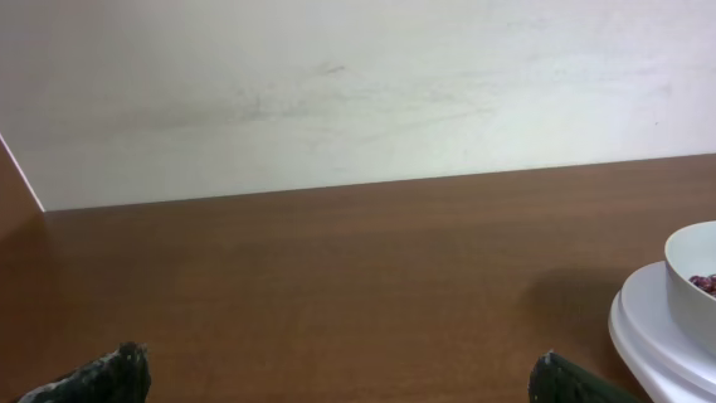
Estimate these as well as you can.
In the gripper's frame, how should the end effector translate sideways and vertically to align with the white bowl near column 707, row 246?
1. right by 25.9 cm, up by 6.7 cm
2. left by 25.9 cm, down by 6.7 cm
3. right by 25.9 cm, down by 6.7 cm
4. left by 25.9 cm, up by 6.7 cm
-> 3.
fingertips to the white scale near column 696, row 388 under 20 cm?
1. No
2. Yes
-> 1.
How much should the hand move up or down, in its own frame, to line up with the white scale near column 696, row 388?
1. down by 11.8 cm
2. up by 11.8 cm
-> 1.
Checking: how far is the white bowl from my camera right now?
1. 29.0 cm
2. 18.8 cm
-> 1.
